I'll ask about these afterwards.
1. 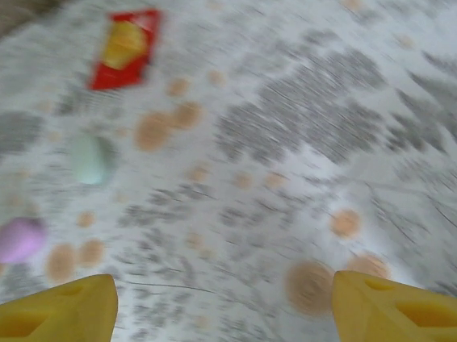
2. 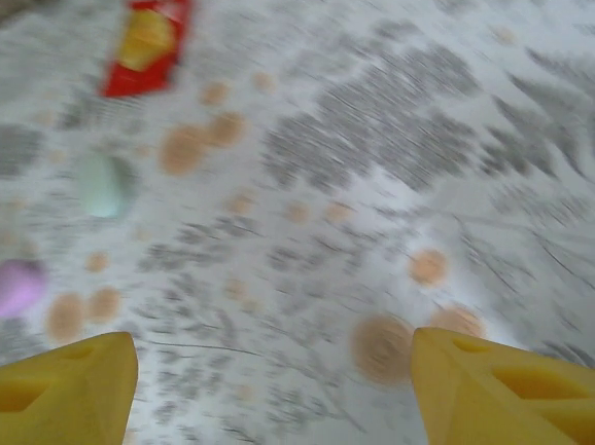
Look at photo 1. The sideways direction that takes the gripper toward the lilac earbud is left.
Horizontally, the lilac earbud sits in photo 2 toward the left.
